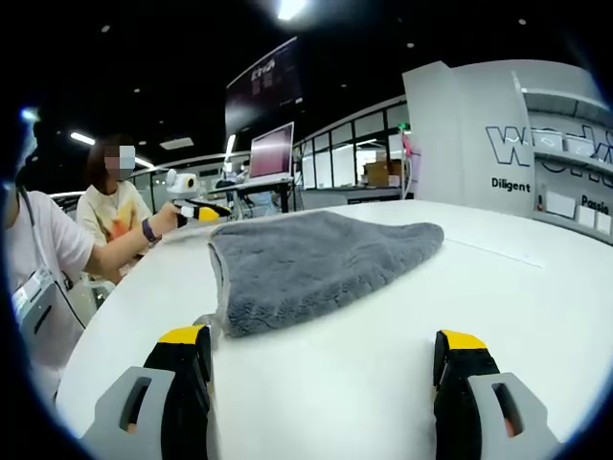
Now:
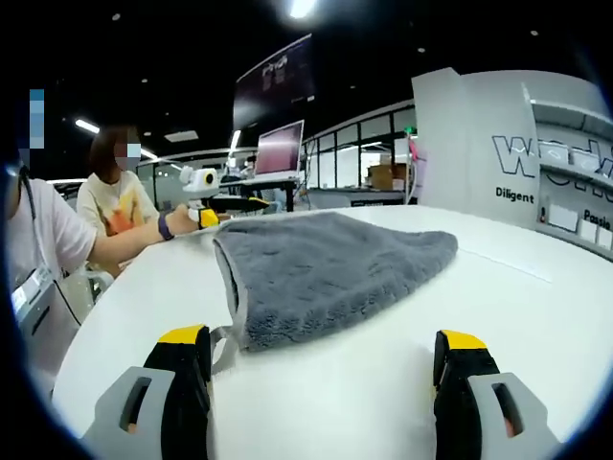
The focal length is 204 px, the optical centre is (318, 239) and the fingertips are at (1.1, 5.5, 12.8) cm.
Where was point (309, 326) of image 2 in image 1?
[283, 312]
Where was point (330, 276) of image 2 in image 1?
[310, 269]
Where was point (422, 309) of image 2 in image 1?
[403, 298]
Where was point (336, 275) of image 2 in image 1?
[316, 268]
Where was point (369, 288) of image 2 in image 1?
[344, 279]
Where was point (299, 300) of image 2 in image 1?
[278, 291]
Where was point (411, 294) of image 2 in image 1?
[388, 284]
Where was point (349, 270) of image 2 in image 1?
[328, 263]
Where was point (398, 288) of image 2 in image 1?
[374, 278]
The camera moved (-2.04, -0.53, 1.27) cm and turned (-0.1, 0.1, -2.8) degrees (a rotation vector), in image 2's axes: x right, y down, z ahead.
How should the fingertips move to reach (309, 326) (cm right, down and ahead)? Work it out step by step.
Same point in image 1: (283, 312)
Lens distortion: small
With the camera's turn undone = (283, 312) rotated by (0.1, -0.1, 2.8) degrees = (279, 310)
Shift in x = 279 - 309 = -30 px
Pixels from centre = 279 - 318 = -39 px
Depth = (focal length * move right - pixels from centre * move ahead) / shift = (204 * (-2.04) - (-39) * 1.27) / (-30) = (-416.16 - (-49.53)) / (-30) = -366.63 / (-30) = 12.2 cm
Right of the camera ≈ -0.6 cm
Down from the camera ≈ 5.6 cm
From the fingertips = (right, down, depth) - fingertips = (-0.6, 5.6, 12.2) - (1.1, 5.5, 12.8) = (-1.7, 0.1, -0.6) cm
Between the fingers? yes
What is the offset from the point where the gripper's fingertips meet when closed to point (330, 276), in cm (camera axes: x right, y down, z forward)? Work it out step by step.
Same point in image 1: (310, 269)
Lens distortion: small
With the camera's turn undone = (310, 269) rotated by (0.1, -0.1, 2.8) degrees = (308, 268)
Shift in x = 308 - 330 = -22 px
Pixels from centre = 308 - 318 = -10 px
Depth = (focal length * move right - pixels from centre * move ahead) / shift = (204 * (-2.04) - (-10) * 1.27) / (-22) = (-416.16 - (-12.7)) / (-22) = -403.46 / (-22) = 18.3 cm
Right of the camera = (x - centre x) * depth / focal length = (330 - 318) * 18.3 / 204 = 1.1 cm
Down from the camera = (y - centre y) * depth / focal length = (276 - 239) * 18.3 / 204 = 3.3 cm
From the fingertips = (right, down, depth) - fingertips = (1.1, 3.3, 18.3) - (1.1, 5.5, 12.8) = (0.0, -2.2, 5.5) cm
Between the fingers? no
